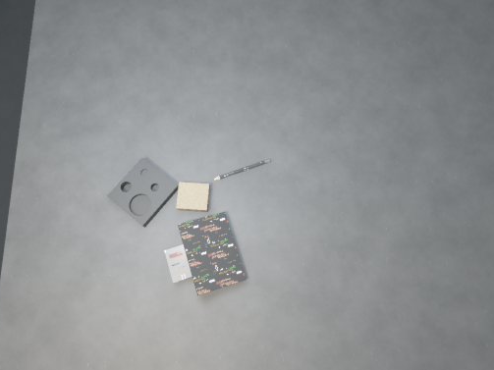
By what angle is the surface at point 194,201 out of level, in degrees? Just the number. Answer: 0
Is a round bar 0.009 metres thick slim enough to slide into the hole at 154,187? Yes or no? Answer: Yes
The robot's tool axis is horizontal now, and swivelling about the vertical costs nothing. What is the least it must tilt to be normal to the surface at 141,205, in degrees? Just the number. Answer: 90
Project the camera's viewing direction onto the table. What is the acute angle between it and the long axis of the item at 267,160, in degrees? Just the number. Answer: 73
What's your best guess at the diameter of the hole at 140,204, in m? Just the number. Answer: 0.048
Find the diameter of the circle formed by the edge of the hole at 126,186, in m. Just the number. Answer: 0.024
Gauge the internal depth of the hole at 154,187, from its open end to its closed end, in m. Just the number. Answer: 0.013
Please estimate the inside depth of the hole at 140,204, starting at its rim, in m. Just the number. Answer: 0.010
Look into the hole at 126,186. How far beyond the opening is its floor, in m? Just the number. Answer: 0.019
